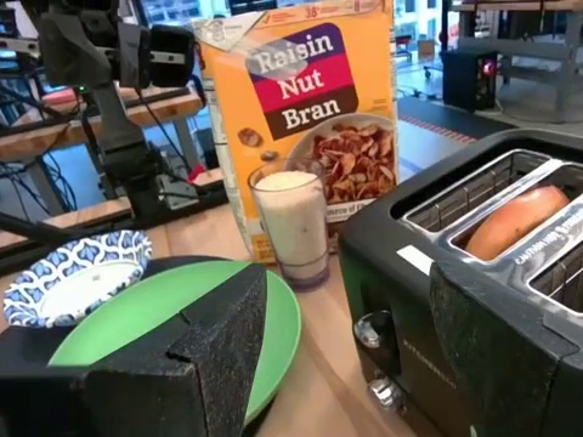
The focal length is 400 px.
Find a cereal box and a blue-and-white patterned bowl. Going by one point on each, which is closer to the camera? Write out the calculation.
Cereal box: at (299, 77), depth ≈ 44.9 cm
Blue-and-white patterned bowl: at (96, 265), depth ≈ 58.9 cm
Comparison: 44.9 < 58.9
Answer: cereal box
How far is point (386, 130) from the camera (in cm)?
48.7
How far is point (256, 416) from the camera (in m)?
0.347
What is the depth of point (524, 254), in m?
0.239
